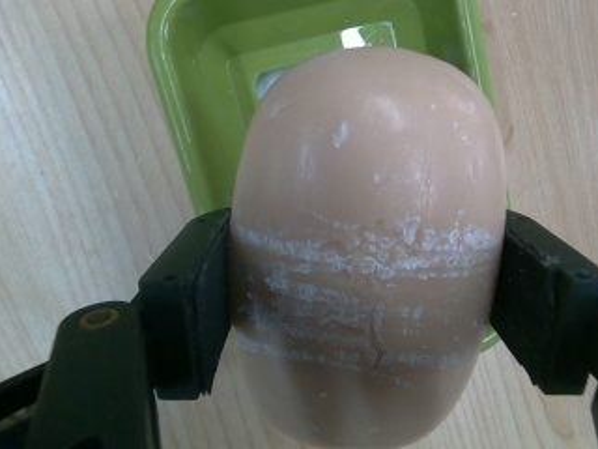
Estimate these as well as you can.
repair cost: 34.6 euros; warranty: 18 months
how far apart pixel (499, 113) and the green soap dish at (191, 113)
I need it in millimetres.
Estimated: 112 millimetres.
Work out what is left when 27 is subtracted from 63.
Subtracting 27 from 63 leaves 36.
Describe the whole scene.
Two black gripper fingers hold a smooth, rounded, tan object with whitish scuffs close to the camera. Behind it is a green tray or dish with rounded corners, resting on a pale wood-grain surface.
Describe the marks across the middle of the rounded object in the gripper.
Rough, whitish scuffs and streaks run across it in uneven horizontal bands.
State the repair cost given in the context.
34.6 euros
